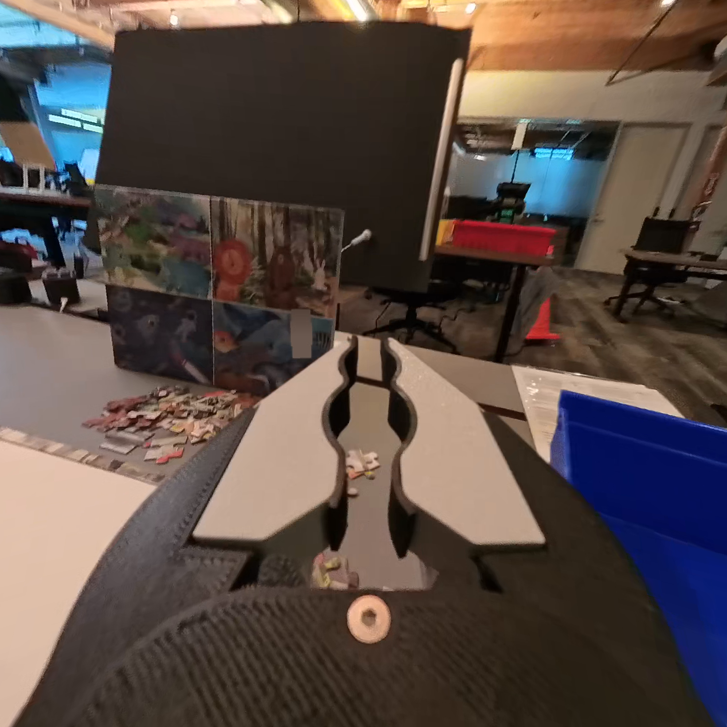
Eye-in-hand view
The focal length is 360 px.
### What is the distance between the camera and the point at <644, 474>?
roughly 27.9 cm

